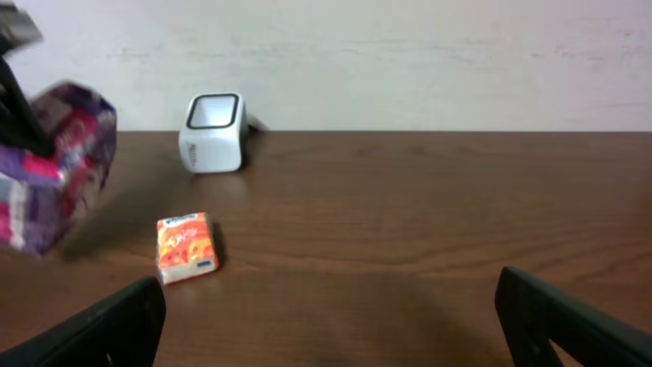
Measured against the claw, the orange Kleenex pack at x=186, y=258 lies left.
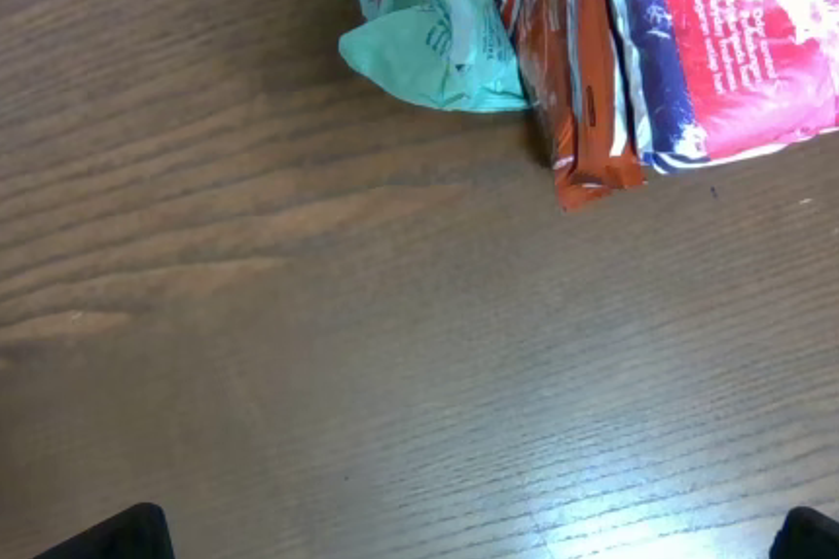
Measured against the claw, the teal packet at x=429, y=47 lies left.
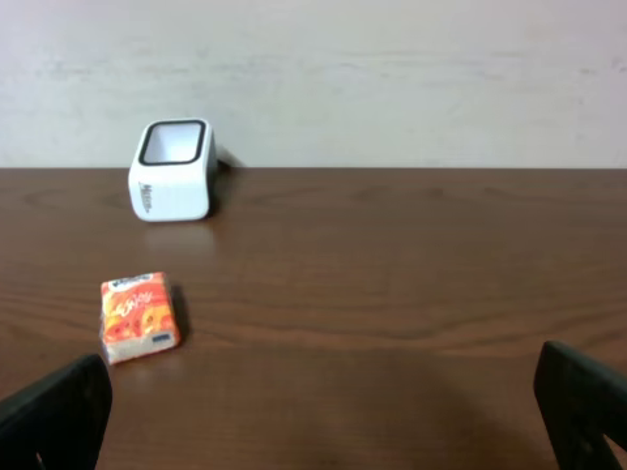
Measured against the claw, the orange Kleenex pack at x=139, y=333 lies left.
